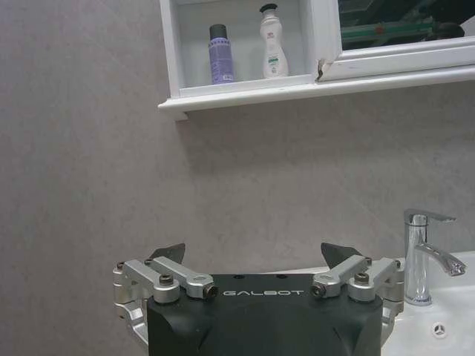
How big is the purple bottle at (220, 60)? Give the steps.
Actual span ≈ 11.4 cm
Edge pixels: (217, 24), (223, 82)
Span in pixels = √((223 − 217)² + (82 − 24)²) = 58 px
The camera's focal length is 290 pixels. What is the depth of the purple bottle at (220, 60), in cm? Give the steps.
Depth = focal length × actual span ÷ span in pixels = 290 × 11.4 ÷ 58 = 57.0 cm
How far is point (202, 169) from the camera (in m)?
0.661
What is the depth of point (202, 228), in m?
0.670
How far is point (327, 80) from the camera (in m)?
0.533
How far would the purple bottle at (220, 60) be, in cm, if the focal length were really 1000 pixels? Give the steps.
Depth = focal length × actual span ÷ span in pixels = 1000 × 11.4 ÷ 58 = 196.6 cm
